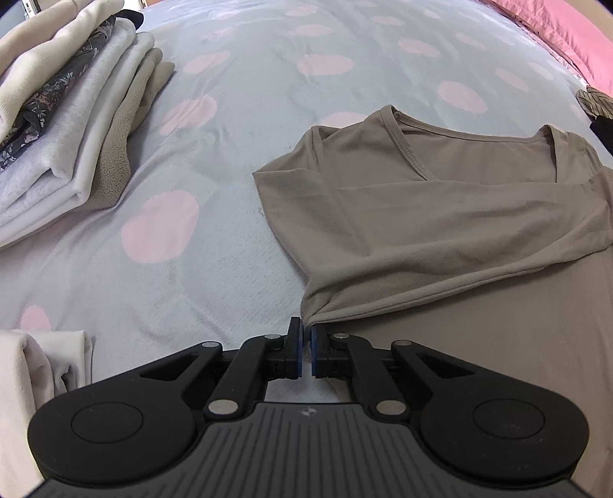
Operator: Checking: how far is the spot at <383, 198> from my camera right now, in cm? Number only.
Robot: 19.7
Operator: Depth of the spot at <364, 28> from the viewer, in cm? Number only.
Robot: 36.7
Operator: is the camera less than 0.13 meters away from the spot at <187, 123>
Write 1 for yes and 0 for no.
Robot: 0
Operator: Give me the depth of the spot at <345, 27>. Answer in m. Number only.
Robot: 0.368
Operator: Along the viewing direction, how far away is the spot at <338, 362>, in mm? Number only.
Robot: 96
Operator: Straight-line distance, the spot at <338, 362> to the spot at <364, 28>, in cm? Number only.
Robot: 51.1
